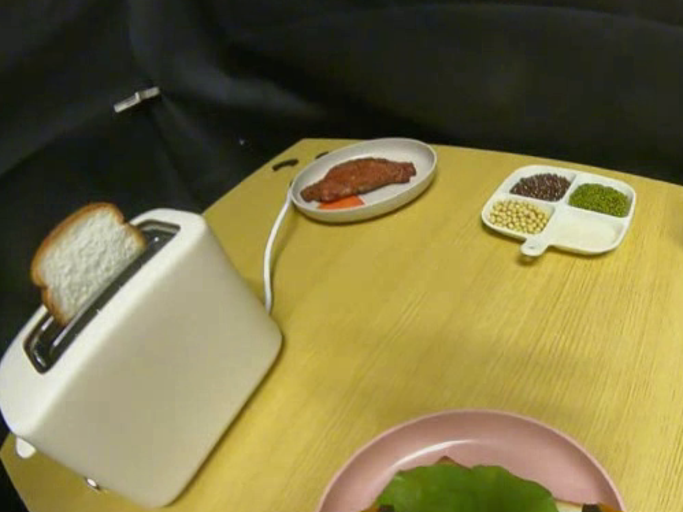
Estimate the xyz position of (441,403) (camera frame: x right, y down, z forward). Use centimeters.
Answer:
(7.3, 12.9, 32.0)

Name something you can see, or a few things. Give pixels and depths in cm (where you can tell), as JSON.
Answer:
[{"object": "round pink plate", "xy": [386, 475]}, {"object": "wood-grain desk", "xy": [674, 366], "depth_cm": 27.1}, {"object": "smooth white toaster", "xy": [153, 379], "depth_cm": 29.6}]

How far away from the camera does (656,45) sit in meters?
0.404

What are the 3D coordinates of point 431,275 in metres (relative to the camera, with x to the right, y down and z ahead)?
(0.089, 0.022, 0.439)

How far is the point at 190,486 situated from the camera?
33.0 centimetres

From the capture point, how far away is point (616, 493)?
0.614ft

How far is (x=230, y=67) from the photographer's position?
858mm

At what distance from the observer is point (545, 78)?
534 millimetres

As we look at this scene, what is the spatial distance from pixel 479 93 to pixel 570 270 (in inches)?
14.60

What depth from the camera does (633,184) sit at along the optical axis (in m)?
0.486

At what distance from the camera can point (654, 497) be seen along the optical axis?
198mm

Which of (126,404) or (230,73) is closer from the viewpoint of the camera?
(126,404)

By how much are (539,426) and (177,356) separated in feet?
0.866

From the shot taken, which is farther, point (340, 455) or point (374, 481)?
point (340, 455)

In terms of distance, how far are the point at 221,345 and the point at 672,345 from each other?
0.372 metres

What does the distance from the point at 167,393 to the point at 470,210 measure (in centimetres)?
39.2

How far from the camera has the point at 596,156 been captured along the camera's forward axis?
0.564 m

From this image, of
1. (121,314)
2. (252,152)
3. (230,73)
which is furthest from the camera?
(252,152)
